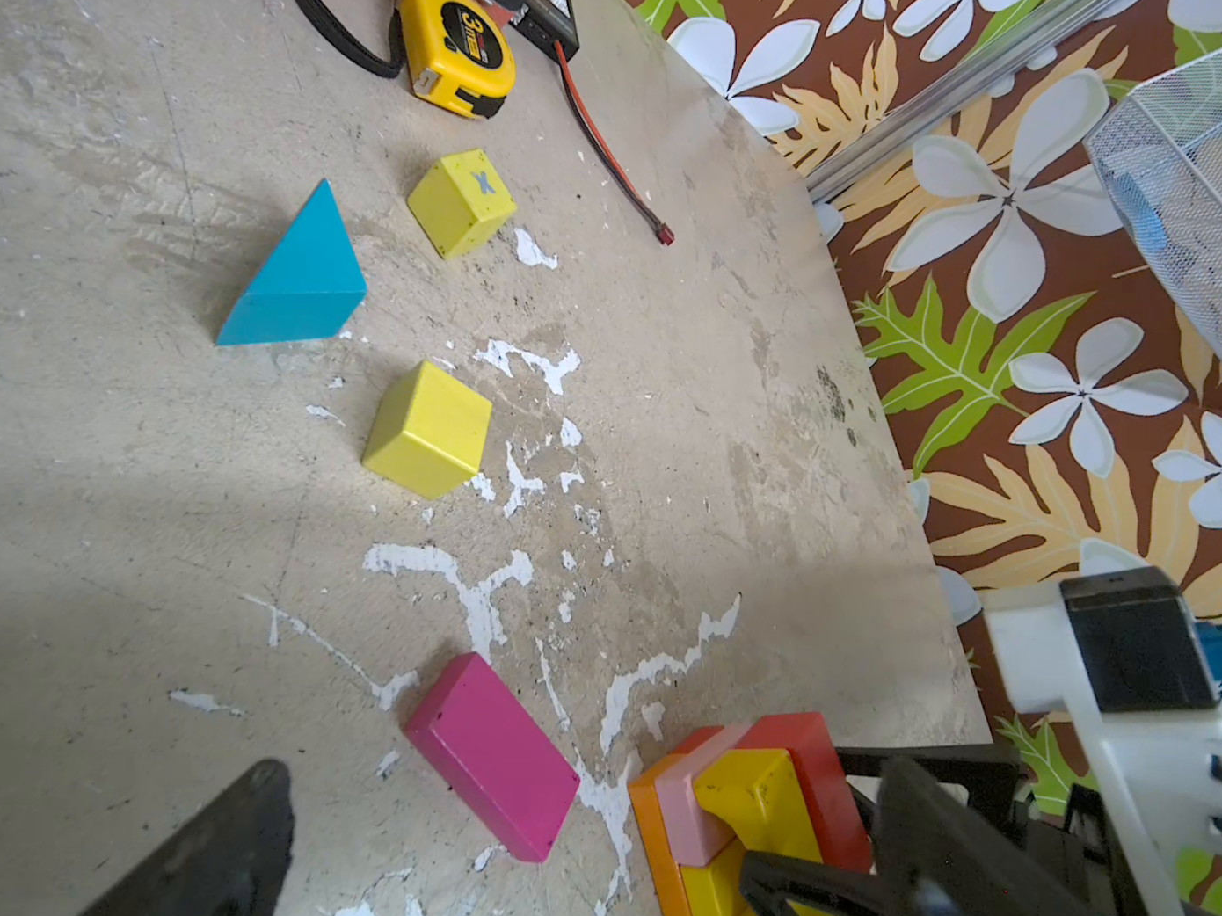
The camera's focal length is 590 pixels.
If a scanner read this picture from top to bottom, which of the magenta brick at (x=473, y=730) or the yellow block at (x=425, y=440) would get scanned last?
the magenta brick
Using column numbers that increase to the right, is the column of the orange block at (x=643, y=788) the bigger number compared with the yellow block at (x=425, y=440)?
yes
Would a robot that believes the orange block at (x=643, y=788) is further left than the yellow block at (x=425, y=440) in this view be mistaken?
yes
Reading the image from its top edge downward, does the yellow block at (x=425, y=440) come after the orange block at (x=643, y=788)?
no
